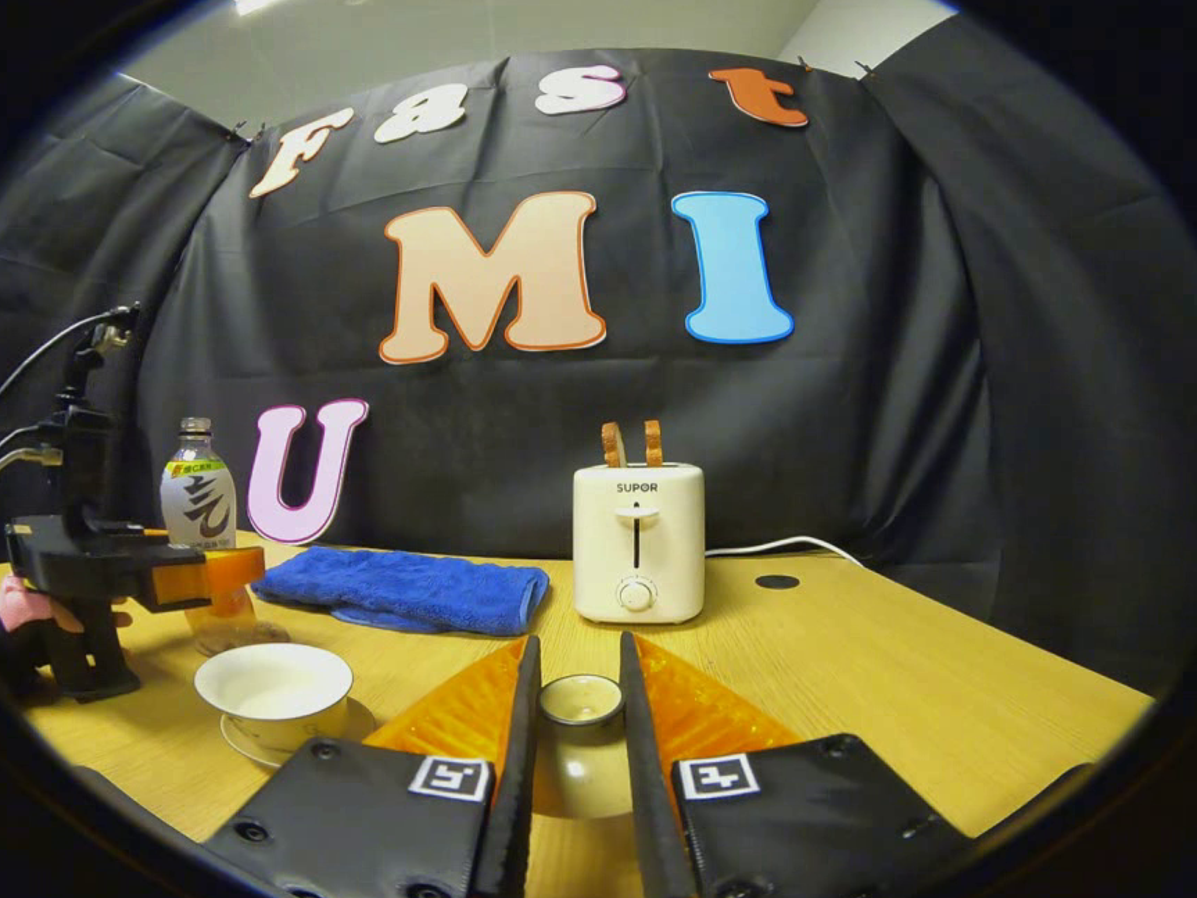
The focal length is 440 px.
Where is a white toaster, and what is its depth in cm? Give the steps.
Location: (635, 503)
Endpoints: (573, 542), (703, 542)
Size in pixels = 703 - 573 = 130 px
Actual size ≈ 13.1 cm
Distance = focal length · actual size / size in pixels = 440 · 13.1 / 130 = 44.3 cm
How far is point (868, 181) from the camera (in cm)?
54.8
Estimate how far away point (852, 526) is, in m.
0.634
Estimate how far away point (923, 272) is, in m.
0.533
